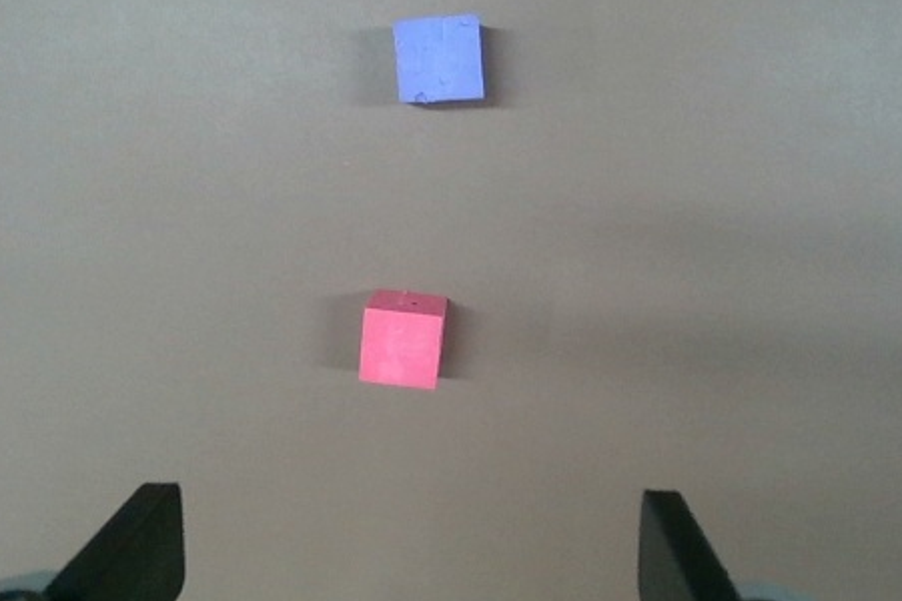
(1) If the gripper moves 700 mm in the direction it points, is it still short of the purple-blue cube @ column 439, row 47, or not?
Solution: no
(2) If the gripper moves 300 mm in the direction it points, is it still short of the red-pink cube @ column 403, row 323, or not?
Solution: yes
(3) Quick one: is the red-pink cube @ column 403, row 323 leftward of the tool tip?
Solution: yes
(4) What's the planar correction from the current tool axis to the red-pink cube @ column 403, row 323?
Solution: 34 mm to the left, 38 mm down
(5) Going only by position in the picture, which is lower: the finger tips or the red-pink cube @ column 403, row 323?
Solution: the finger tips
